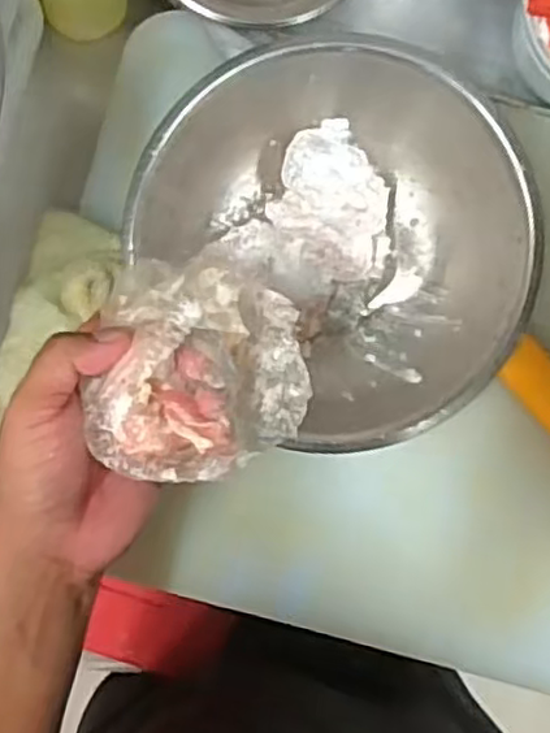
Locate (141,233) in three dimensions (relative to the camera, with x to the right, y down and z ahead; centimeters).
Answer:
(-7.2, -7.0, 42.9)

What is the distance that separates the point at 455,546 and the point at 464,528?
0.01 m

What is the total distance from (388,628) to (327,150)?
28.6cm

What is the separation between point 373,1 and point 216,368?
1.065ft

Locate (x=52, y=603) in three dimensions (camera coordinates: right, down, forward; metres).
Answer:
(-0.098, 0.104, 0.350)

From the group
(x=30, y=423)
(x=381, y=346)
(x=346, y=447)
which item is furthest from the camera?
(x=381, y=346)

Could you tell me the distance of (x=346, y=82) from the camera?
48.1 centimetres

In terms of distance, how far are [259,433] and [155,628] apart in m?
0.51

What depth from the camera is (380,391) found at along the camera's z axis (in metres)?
0.48

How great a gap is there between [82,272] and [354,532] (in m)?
0.23

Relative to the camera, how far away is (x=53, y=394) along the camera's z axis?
33.5 cm

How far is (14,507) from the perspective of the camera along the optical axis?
1.108ft

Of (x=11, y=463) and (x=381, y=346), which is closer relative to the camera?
(x=11, y=463)

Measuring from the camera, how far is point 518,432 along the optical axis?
0.52 m

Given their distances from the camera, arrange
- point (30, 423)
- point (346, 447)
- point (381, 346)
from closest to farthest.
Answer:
point (30, 423) → point (346, 447) → point (381, 346)

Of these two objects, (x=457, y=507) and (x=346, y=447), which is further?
(x=457, y=507)

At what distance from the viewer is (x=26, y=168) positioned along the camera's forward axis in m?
0.53

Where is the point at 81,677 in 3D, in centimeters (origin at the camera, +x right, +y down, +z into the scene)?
(-23.6, 37.8, 97.0)

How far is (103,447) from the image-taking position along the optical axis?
1.146 ft

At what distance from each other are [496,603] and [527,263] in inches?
8.31

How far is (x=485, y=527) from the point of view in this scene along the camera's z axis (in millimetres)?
517

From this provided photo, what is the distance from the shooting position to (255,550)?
492mm

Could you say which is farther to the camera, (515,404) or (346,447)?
(515,404)
